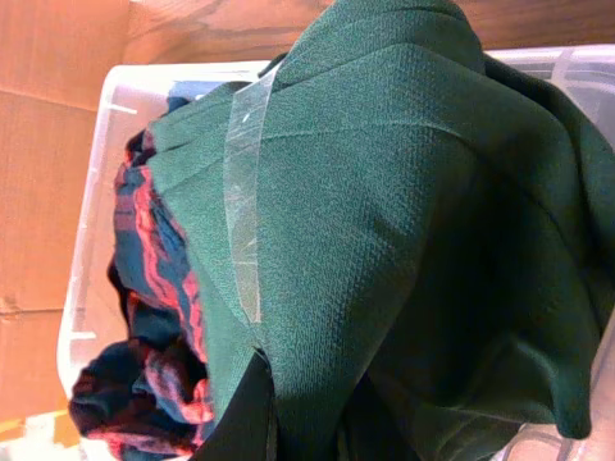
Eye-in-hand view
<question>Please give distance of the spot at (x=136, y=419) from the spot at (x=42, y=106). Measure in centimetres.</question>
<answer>63.5 cm.</answer>
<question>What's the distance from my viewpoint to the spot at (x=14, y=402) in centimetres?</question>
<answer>79.0 cm.</answer>
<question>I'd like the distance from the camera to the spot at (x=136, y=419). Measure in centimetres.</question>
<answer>29.4 cm.</answer>
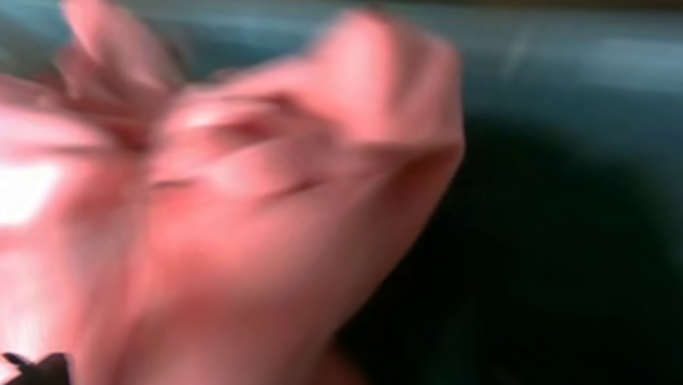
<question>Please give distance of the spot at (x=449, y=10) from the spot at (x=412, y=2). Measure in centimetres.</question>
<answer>2.4 cm.</answer>
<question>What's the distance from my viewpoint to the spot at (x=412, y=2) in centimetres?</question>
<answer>30.1 cm.</answer>
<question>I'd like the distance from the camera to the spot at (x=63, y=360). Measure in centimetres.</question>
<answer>8.5 cm.</answer>
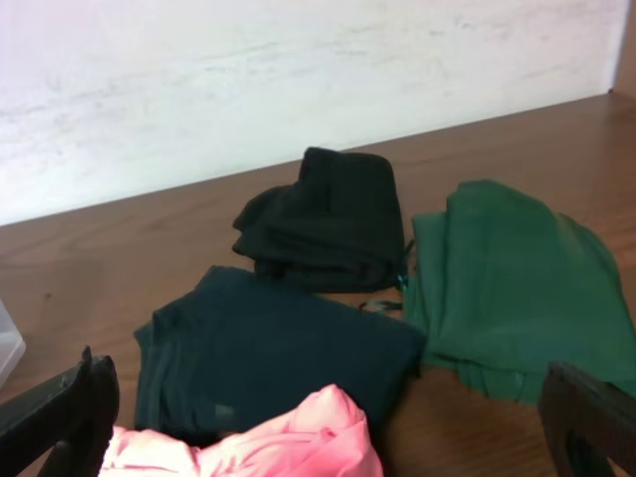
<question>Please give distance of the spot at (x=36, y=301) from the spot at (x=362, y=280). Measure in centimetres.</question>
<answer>33.6 cm.</answer>
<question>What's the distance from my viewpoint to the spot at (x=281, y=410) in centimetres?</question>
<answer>25.7 cm.</answer>
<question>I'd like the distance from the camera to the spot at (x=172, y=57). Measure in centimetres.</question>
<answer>53.8 cm.</answer>
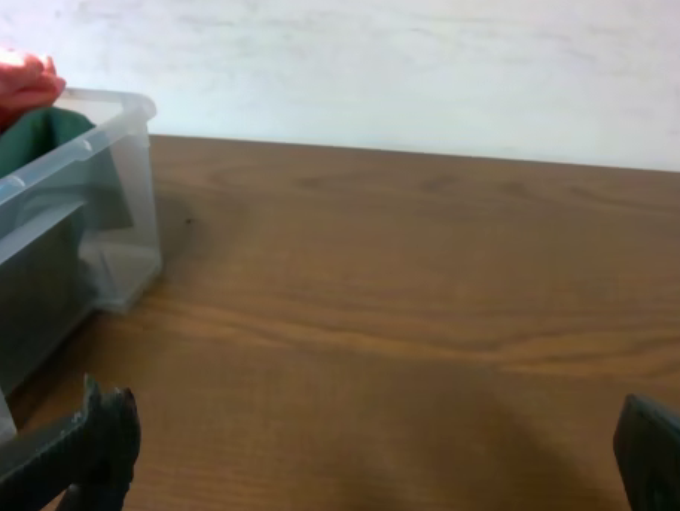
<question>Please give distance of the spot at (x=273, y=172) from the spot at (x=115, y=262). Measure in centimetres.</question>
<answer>24.3 cm.</answer>
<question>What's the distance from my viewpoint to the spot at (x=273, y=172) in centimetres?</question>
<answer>56.5 cm.</answer>
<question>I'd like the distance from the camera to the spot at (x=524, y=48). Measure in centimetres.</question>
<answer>52.6 cm.</answer>
